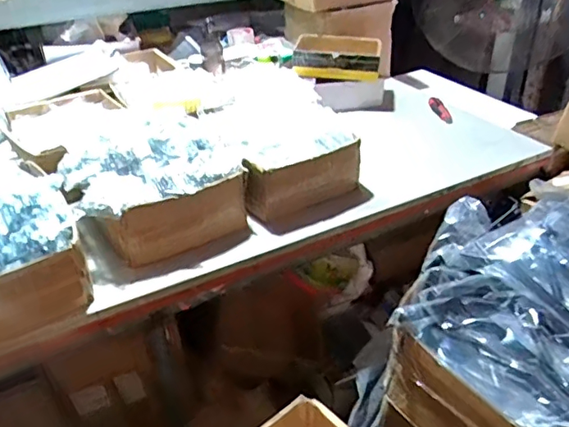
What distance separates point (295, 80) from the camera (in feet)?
4.56

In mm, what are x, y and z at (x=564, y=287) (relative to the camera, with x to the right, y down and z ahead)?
(463, 123, 872)

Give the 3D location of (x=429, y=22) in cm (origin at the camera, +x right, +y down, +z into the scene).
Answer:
(62.7, -82.6, 228.7)

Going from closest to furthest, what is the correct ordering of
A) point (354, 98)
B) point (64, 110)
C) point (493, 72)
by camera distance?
point (64, 110) < point (354, 98) < point (493, 72)

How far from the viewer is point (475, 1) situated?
2.03 metres

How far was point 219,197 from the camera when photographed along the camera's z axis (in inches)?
39.39

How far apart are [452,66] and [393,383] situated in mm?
1726

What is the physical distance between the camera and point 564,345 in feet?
2.67

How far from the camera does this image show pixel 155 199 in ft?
3.02

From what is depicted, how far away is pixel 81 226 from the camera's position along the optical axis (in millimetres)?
1042

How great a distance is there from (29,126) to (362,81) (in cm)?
86.9

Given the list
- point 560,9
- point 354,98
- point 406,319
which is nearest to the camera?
point 406,319

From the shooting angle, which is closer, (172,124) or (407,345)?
(407,345)

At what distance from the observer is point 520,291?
87.3 centimetres

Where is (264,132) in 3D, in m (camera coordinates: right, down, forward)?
(-0.042, -0.170, 1.113)

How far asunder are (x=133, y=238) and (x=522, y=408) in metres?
0.67

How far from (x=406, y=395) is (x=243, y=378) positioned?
0.62 meters

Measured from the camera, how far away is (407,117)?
1.59 m

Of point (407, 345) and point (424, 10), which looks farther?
point (424, 10)

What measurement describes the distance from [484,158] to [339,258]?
49.2 centimetres

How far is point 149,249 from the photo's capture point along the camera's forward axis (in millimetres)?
948

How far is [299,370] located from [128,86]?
0.87 m
